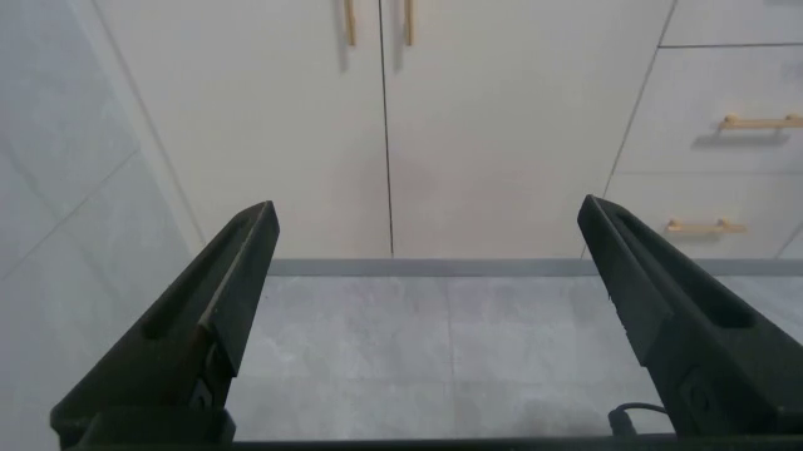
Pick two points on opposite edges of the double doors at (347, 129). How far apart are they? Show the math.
Real size: about 80.1 cm
Edge pixels: (153, 129), (625, 129)
Size in pixels = 625 - 153 = 472 px
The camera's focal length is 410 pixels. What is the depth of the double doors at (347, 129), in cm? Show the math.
Depth = focal length * real size / size in pixels = 410 * 80.1 / 472 = 69.6 cm
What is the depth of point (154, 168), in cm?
73.1
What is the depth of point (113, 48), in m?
0.592
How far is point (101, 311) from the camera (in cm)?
61.4
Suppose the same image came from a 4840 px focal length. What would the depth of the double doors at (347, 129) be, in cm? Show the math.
Depth = focal length * real size / size in pixels = 4840 * 80.1 / 472 = 821.4 cm
